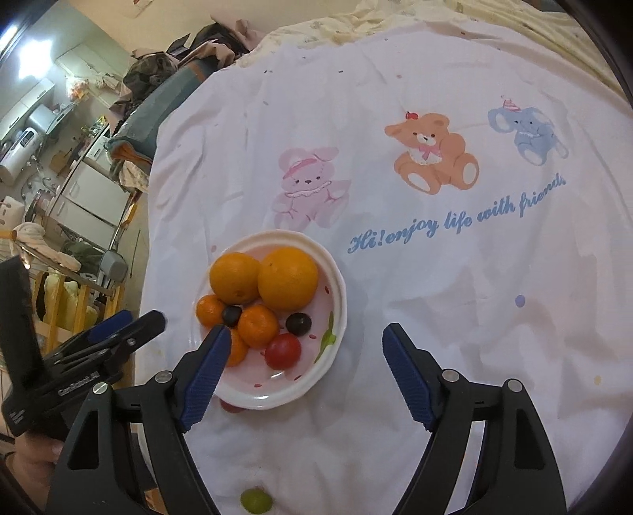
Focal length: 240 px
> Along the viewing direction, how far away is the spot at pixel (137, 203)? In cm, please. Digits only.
197.0
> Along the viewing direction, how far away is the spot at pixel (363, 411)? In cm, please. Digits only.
17.7
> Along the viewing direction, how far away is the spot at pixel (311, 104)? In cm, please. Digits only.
37.6
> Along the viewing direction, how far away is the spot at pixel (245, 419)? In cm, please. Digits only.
22.1
